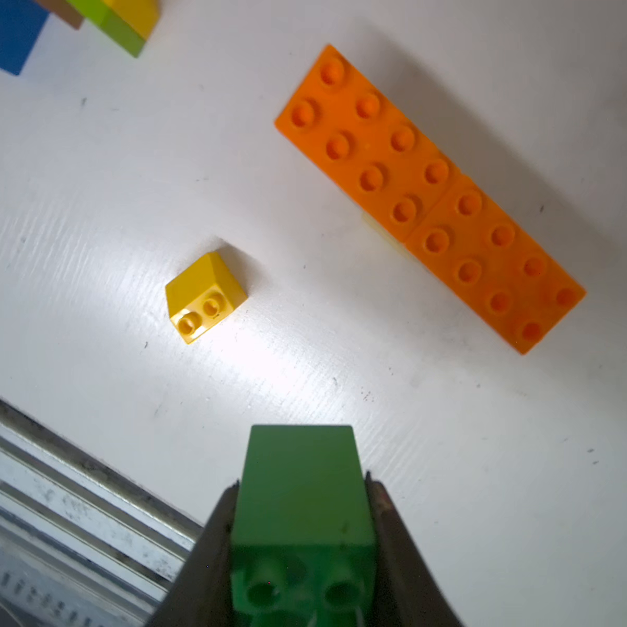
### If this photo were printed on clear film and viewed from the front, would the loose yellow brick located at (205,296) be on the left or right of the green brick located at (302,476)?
left

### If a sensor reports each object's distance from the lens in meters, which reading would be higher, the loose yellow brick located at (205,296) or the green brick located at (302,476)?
the loose yellow brick

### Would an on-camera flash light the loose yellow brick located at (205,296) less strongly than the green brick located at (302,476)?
yes

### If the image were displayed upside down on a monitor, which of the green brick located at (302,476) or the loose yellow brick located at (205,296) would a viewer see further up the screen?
the green brick

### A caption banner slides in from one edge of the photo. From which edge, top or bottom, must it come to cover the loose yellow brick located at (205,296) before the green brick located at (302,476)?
top

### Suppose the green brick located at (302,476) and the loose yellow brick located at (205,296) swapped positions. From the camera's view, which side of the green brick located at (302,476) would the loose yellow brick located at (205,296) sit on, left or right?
right

